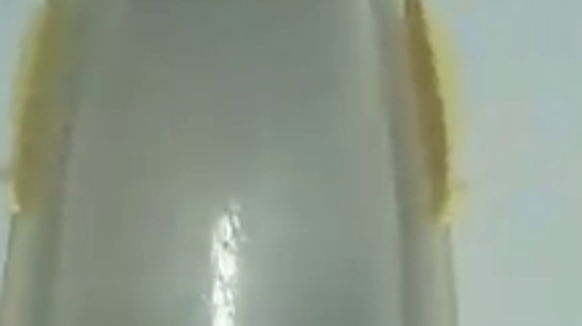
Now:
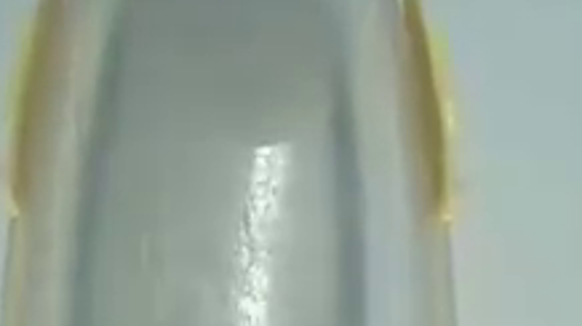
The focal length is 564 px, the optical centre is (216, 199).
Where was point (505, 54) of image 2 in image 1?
[552, 27]
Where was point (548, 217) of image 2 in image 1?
out of view
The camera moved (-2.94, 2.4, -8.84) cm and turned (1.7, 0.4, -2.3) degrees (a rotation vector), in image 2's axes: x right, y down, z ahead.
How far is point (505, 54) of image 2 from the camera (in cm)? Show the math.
Match in image 1: (552, 27)
Lens distortion: too large to triangulate
Estimated depth ≈ 26.4 cm
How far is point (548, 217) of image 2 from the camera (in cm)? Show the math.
Match in image 1: out of view, so can't triangulate
Estimated depth ≈ 22.8 cm
